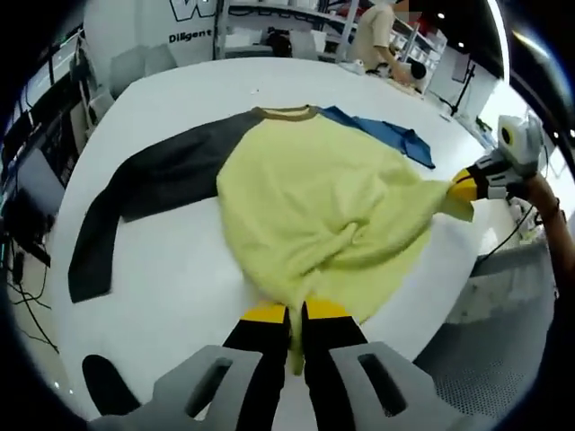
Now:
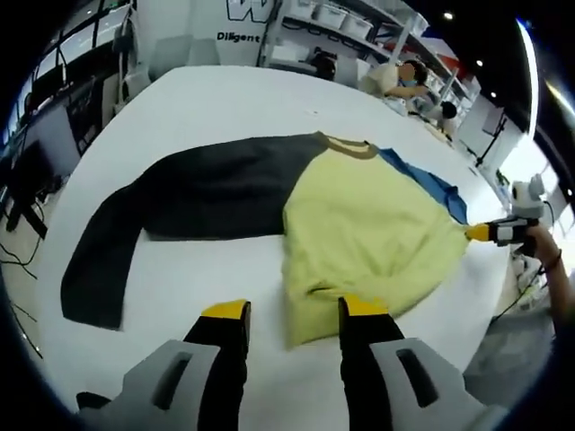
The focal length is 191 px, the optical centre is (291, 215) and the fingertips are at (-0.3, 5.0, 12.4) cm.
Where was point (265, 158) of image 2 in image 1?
[207, 141]
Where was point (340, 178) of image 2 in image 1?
[274, 140]
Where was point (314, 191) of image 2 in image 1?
[248, 160]
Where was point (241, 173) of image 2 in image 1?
[188, 158]
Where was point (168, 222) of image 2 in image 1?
[136, 205]
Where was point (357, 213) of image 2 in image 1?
[295, 173]
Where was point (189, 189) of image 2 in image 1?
[148, 179]
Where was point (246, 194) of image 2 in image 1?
[191, 172]
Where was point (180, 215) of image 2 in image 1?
[144, 198]
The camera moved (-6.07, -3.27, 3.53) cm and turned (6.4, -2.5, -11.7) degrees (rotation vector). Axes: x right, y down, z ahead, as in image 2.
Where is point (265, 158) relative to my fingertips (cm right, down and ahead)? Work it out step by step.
Match in image 1: (207, 141)
Lens distortion: too large to triangulate
Depth by eye: about 22.9 cm
Right of the camera: about -3.3 cm
Down from the camera: about -7.1 cm
Offset = (right, down, depth) - fingertips = (-3.3, -7.1, 22.9) - (-0.3, 5.0, 12.4) = (-3.0, -12.1, 10.5) cm
Between the fingers? no
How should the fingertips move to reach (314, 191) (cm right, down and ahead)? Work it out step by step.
Match in image 1: (248, 160)
Lens distortion: small
With the camera's turn undone = (248, 160) rotated by (-6.4, 2.5, 11.7) degrees = (267, 176)
Parallax in x = 267 - 314 = -47 px
Pixels from centre = 267 - 291 = -24 px
Depth = (focal length * move right - pixels from centre * move ahead) / parallax = (191 * (-6.07) - (-24) * 3.53) / (-47) = (-1159.37 - (-84.72)) / (-47) = -1074.65 / (-47) = 22.9 cm
Right of the camera = (x - centre x) * depth / focal length = (314 - 291) * 22.9 / 191 = 2.8 cm
Down from the camera = (y - centre y) * depth / focal length = (191 - 215) * 22.9 / 191 = -2.9 cm
Offset = (right, down, depth) - fingertips = (2.8, -2.9, 22.9) - (-0.3, 5.0, 12.4) = (3.1, -7.9, 10.5) cm
Between the fingers? no
